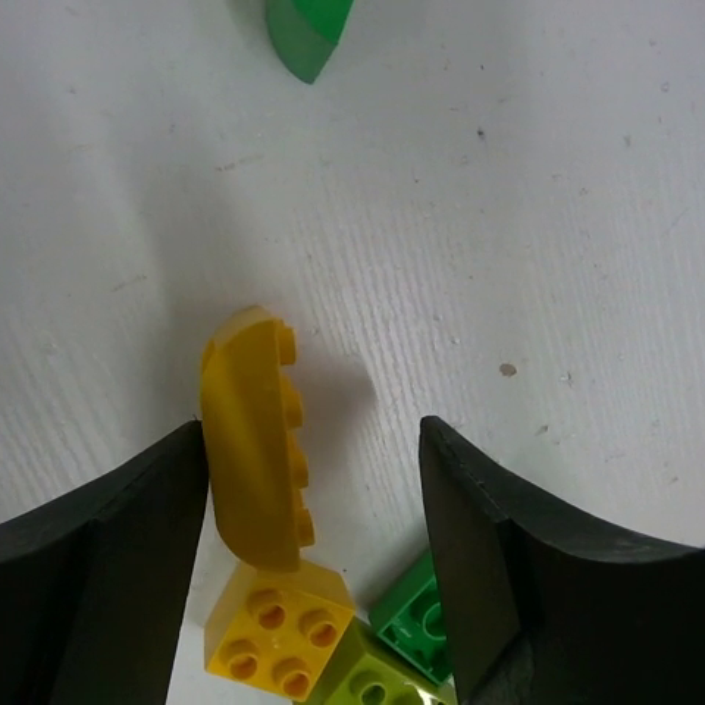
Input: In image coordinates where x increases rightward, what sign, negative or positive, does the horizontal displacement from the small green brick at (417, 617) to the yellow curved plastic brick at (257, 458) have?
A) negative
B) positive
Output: A)
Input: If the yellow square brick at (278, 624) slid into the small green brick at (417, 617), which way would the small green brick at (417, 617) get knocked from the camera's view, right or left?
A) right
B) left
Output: A)
